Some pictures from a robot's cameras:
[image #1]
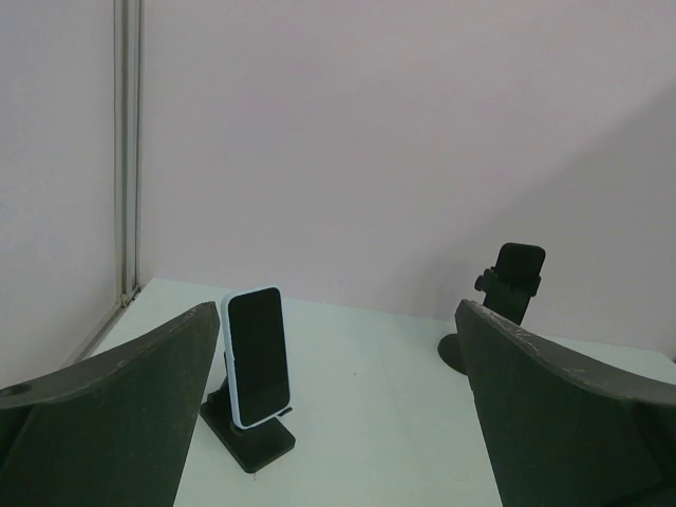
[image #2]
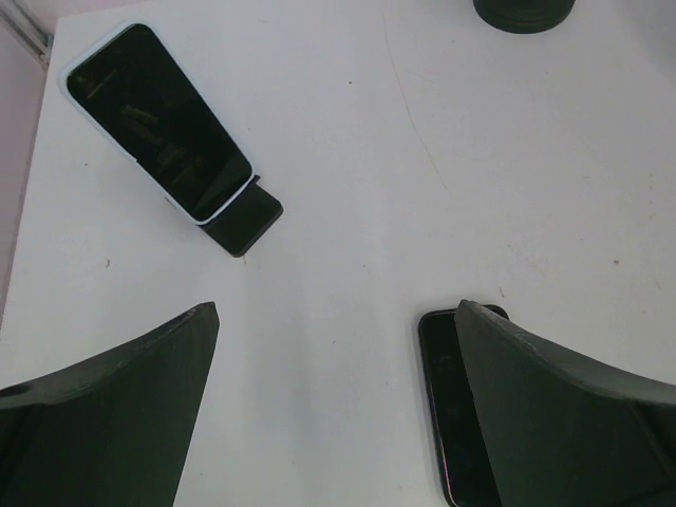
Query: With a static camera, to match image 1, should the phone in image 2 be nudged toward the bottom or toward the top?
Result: Toward the bottom.
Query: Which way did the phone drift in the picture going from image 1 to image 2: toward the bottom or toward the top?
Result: Toward the top.
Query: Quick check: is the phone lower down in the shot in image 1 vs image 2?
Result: Yes.
